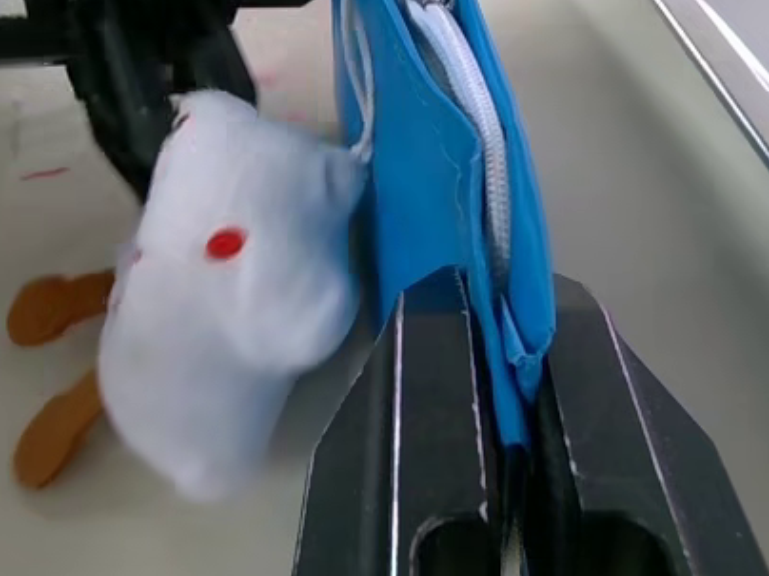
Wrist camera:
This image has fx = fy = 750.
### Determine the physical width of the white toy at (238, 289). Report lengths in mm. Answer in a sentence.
The real width of the white toy at (238, 289) is roughly 47 mm.

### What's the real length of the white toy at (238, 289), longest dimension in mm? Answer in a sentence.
The real-world length of the white toy at (238, 289) comes to approximately 73 mm.

